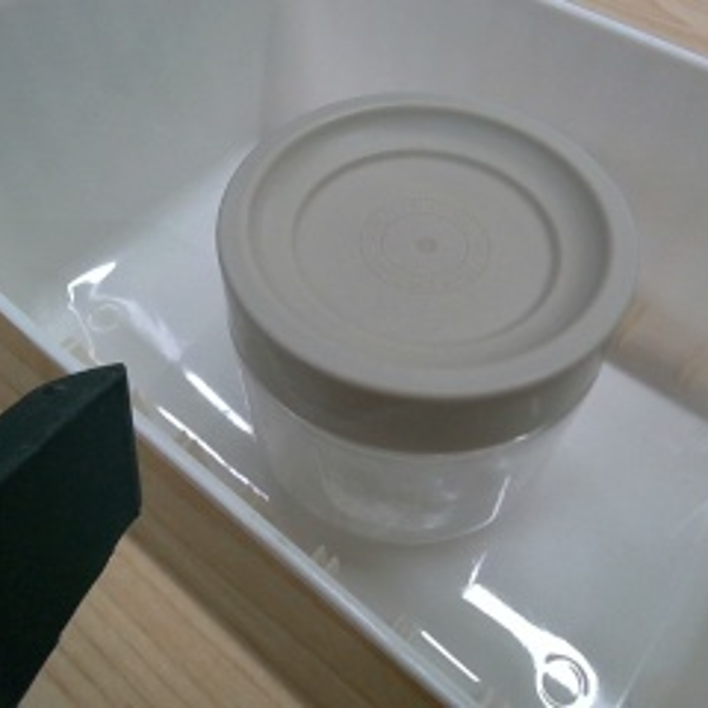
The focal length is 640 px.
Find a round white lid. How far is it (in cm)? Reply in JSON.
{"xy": [429, 234], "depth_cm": 12.6}
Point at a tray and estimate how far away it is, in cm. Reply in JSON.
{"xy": [98, 104], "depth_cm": 19.5}
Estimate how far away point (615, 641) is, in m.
0.163
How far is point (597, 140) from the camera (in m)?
0.180
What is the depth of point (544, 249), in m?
0.124
